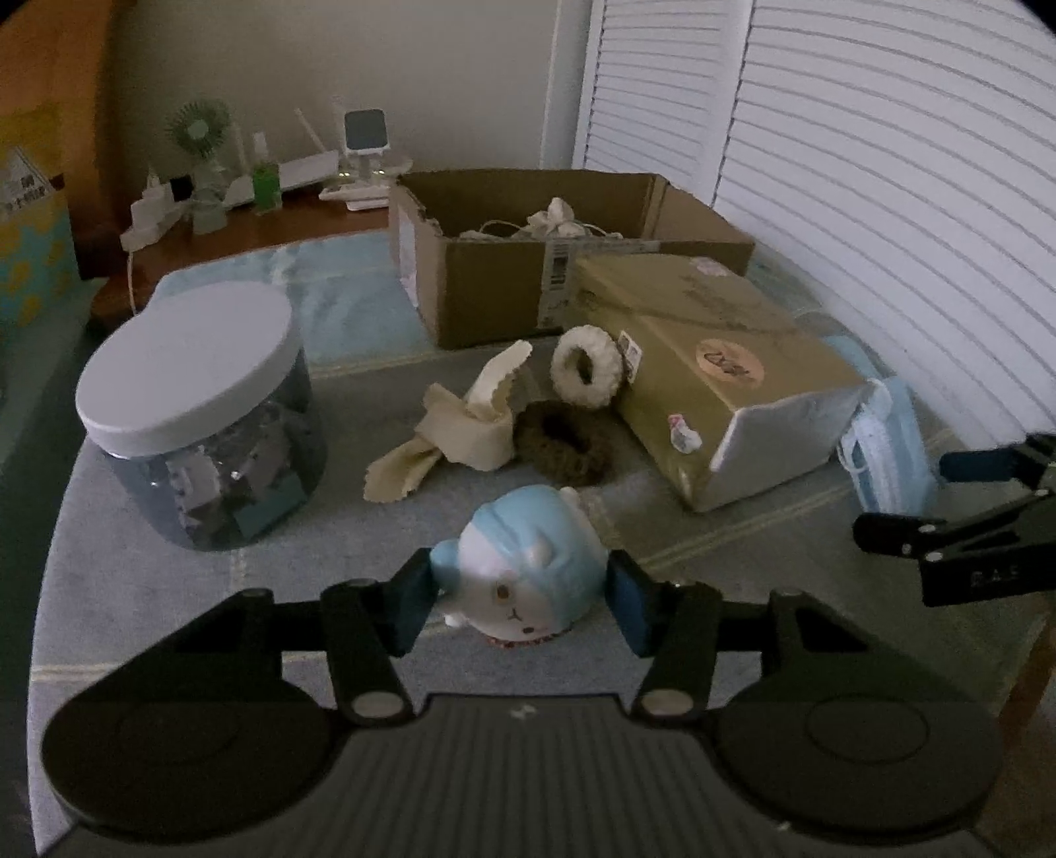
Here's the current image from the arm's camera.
<question>If the robot grabbed the white-lidded jar when it meant to grab the plush toy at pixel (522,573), did it err to the right or left?</question>
<answer>left</answer>
<question>To put the white-lidded jar on the opposite side of the plush toy in the camera's view, should it be moved right or left?</question>
<answer>right</answer>
<question>Which way, right or left, should you tell someone standing behind the camera and facing the same way to turn so the cardboard box at pixel (734,400) is straight ahead?</question>
<answer>right</answer>
